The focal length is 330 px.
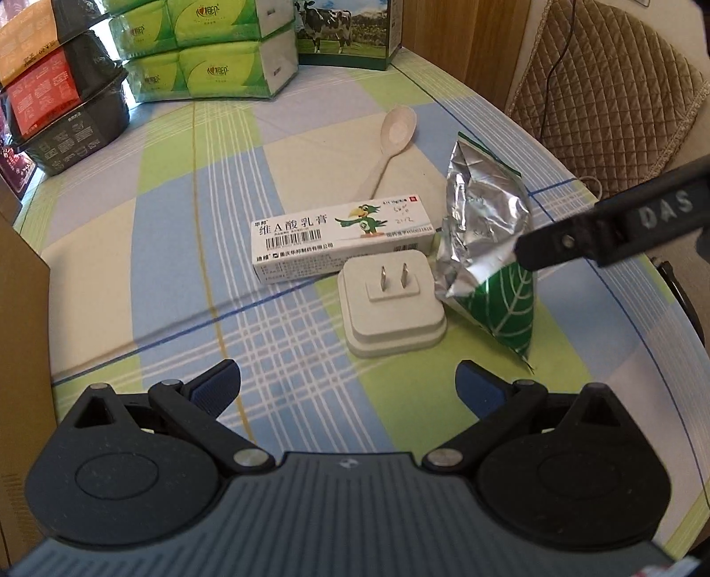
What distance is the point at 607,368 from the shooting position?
0.607ft

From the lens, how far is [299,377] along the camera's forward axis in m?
0.196

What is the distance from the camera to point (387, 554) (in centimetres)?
3.7

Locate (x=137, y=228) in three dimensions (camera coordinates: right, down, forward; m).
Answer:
(-0.198, -0.050, 0.262)

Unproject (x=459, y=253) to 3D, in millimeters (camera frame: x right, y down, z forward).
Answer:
(68, -18, 198)

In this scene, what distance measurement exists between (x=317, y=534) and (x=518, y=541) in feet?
0.107

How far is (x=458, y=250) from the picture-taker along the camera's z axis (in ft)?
0.653

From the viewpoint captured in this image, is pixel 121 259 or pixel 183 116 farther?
pixel 183 116

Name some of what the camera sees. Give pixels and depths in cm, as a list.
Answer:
- plug adapter [393, 302]: 19.2 cm

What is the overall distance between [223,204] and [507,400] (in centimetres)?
26.4

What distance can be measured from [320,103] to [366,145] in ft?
0.346

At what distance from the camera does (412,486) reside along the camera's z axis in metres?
0.052

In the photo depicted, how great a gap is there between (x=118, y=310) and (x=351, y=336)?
188 millimetres

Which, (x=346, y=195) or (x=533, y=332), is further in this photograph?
(x=346, y=195)

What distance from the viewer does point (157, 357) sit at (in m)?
0.201

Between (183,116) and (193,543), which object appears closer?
(193,543)

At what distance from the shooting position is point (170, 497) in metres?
0.043

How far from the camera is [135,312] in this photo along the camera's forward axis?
218 mm
